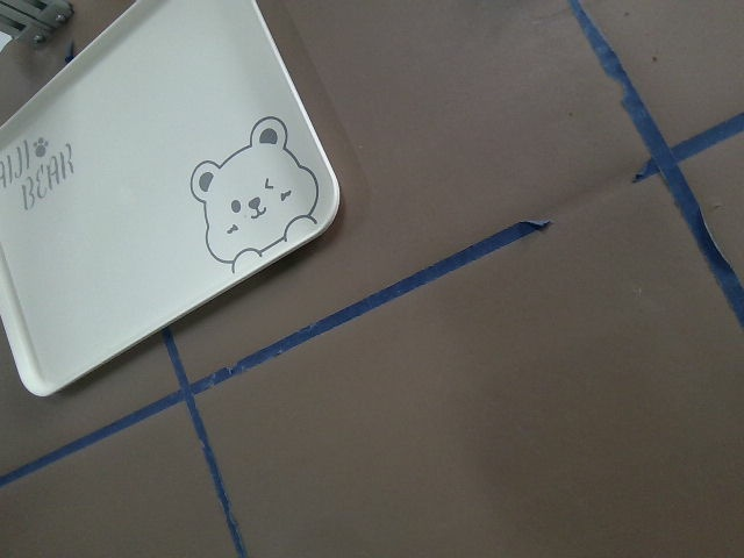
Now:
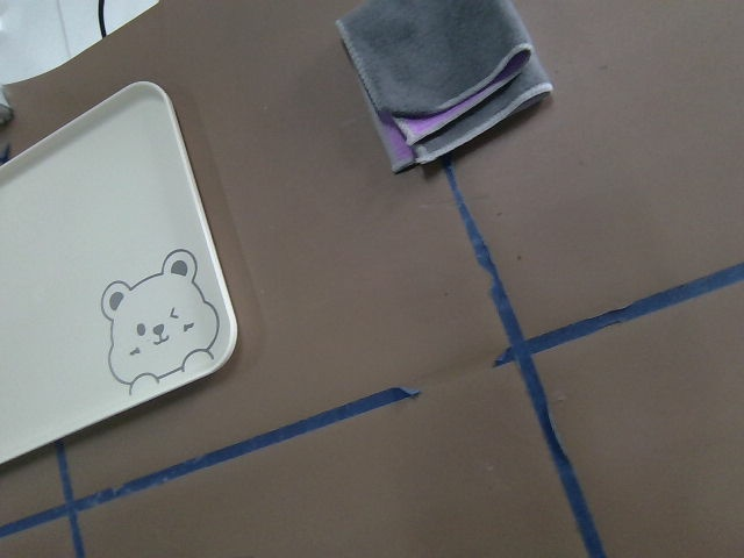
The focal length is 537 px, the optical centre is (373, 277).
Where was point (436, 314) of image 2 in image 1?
[561, 137]
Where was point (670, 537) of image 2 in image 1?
out of view
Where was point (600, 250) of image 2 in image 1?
out of view
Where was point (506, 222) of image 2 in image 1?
[636, 21]
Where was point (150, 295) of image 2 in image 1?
[241, 170]
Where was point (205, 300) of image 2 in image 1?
[300, 165]
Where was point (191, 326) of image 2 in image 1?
[288, 193]
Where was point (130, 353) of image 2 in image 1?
[228, 232]
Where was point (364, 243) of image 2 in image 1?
[470, 74]
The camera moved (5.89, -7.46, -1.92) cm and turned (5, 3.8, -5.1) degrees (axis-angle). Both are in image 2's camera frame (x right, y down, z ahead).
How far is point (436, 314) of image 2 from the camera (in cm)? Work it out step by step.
In image 1: (561, 137)
Lens distortion: small
Without the rotation = (561, 137) rotated by (-5, -3.8, 5.1) degrees = (528, 203)
Parallax in y = 203 − 314 = -111 px
Pixels from centre = 203 − 277 = -74 px
Depth = (focal length × move down − pixels from centre × move ahead) ÷ parallax = (537 × (-7.46) − (-74) × (-1.92)) ÷ (-111) = (-4006.02 − 142.08) ÷ (-111) = -4148.1 ÷ (-111) = 37.4 cm
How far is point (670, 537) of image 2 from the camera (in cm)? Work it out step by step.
In image 1: out of view, so can't triangulate
Estimated depth ≈ 31.4 cm
